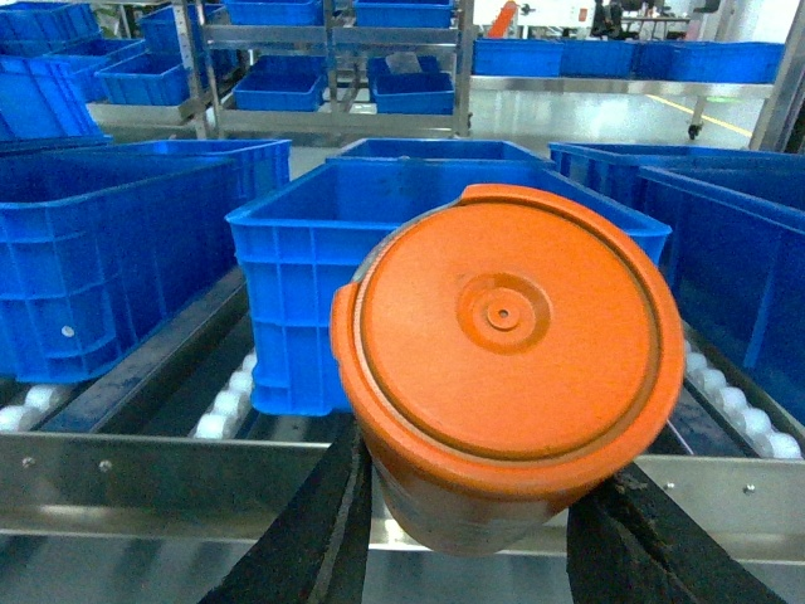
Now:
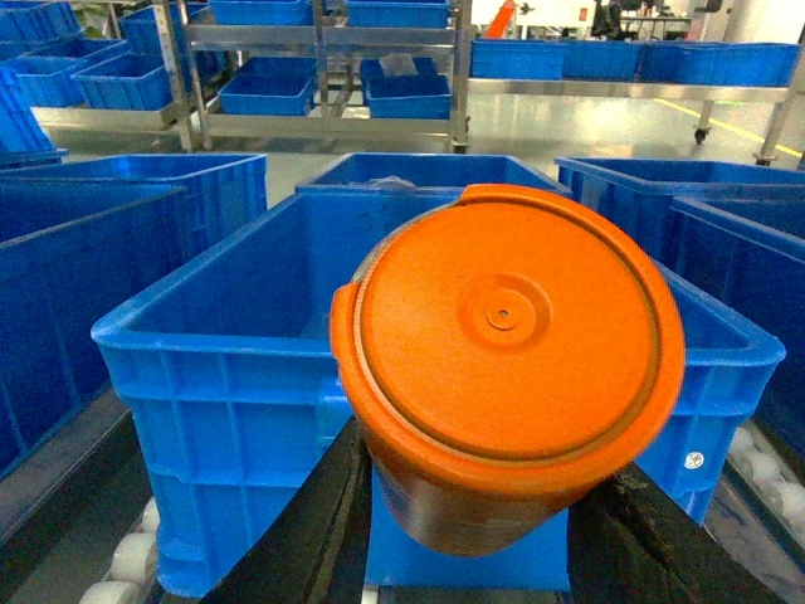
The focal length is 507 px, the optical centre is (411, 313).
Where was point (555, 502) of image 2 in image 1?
on the gripper
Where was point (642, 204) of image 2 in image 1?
[614, 173]
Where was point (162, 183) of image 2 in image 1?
[214, 156]
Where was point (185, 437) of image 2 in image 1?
[283, 290]
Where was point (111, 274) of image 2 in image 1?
[185, 221]
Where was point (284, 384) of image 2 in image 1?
[350, 251]
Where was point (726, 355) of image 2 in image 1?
[634, 231]
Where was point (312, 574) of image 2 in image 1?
on the gripper
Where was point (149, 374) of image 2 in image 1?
[262, 246]
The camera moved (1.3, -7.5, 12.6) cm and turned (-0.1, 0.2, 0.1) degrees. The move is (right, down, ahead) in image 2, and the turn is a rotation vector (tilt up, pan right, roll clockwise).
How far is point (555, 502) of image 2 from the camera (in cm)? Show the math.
Match in image 1: it moves with the camera, so can't triangulate
Estimated depth ≈ 6.5 cm
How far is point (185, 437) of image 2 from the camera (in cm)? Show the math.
Match in image 1: (283, 290)
Lens distortion: small
Corrected for the turn = (283, 290) rotated by (0.1, -0.2, -0.1) degrees = (281, 289)
Parallax in y = 289 - 437 = -148 px
Pixels from centre = 289 - 313 = -24 px
Depth = (focal length · move down - pixels from centre · move ahead) / parallax = (507 · (-7.5) - (-24) · 12.6) / (-148) = (-3802.5 - (-302.4)) / (-148) = -3500.1 / (-148) = 23.6 cm
